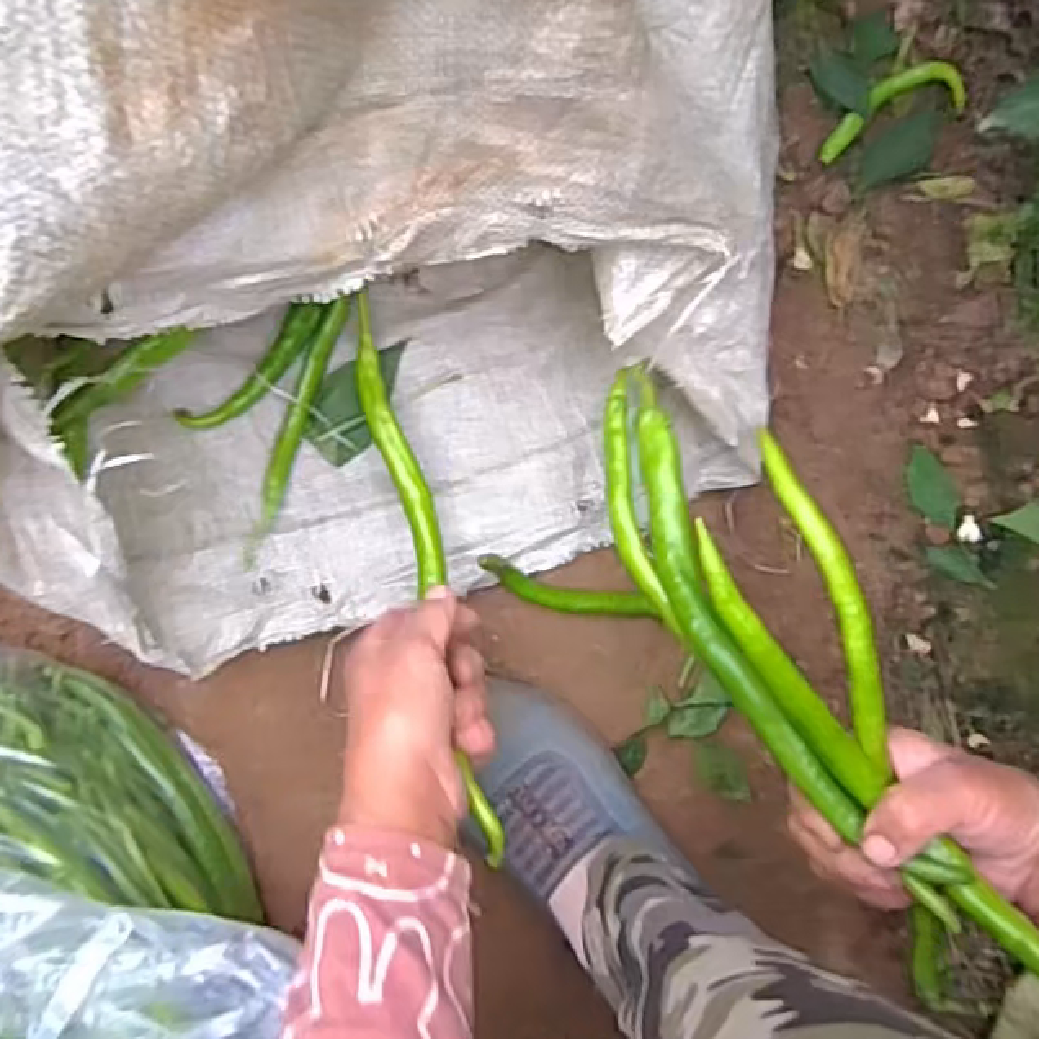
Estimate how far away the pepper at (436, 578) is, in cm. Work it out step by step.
Endpoints: (357, 301), (504, 849)
Real size ≈ 27.8 cm
Apparent size = sqrt((504 - 357)^2 + (849 - 301)^2) = 567 px
Focal length ≈ 970 px
Distance from the camera = focal length * real size / apparent size = 970 * 27.8 / 567 = 47.6 cm
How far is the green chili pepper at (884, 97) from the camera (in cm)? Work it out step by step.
Endpoints: (821, 144), (965, 86)
Real size ≈ 10.3 cm
Apparent size = sqrt((965 - 821)^2 + (144 - 86)^2) = 155 px
Distance from the camera = focal length * real size / apparent size = 970 * 10.3 / 155 = 64.5 cm
